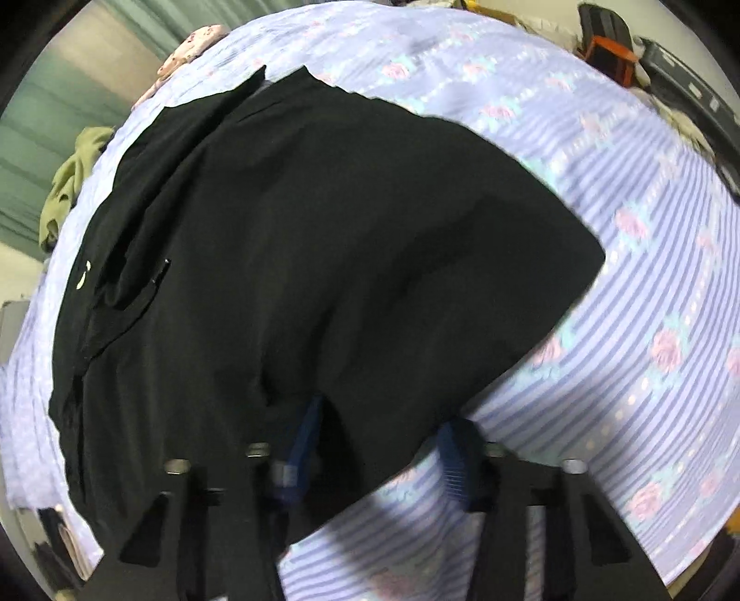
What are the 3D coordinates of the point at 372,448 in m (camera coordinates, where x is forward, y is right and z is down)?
(0.093, -0.001, 0.046)

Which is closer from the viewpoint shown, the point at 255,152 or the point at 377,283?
the point at 377,283

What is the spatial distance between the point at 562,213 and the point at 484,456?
9.5 centimetres

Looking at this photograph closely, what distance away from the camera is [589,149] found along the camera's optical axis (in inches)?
3.87

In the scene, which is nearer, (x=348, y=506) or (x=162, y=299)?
(x=348, y=506)

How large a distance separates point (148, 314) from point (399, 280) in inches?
6.38

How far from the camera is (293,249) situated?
0.389 ft

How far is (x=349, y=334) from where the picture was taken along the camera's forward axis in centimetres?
10.4

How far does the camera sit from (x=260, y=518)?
1.92 inches

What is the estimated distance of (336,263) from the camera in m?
0.107

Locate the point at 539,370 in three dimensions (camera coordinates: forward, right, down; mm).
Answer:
(85, 57, 18)

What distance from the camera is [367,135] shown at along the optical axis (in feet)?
0.411

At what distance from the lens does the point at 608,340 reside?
0.078m

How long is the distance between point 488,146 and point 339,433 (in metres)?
0.138

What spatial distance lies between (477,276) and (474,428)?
52mm

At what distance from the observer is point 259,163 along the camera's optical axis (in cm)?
14.4

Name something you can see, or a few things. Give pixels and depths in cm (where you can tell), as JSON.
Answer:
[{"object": "sheet", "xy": [624, 277]}, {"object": "floral pillow", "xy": [194, 44]}, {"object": "white label", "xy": [83, 274]}, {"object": "green cloth", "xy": [69, 184]}, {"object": "pants", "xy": [301, 241], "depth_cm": 11.8}]

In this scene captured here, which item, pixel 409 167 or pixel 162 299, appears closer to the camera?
pixel 409 167
